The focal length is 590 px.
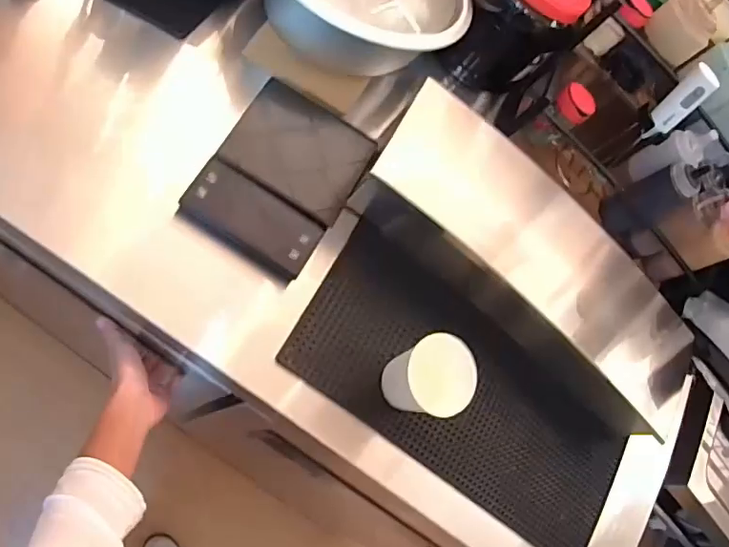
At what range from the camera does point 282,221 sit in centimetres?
54.6

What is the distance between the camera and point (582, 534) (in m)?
0.619

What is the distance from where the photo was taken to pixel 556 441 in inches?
25.25

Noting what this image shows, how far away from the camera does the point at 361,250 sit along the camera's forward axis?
0.599 meters

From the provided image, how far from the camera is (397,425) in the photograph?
561mm

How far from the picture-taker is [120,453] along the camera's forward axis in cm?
43.9

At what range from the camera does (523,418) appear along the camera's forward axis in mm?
632

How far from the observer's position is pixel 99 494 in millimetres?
371

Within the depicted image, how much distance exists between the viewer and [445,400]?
19.82 inches
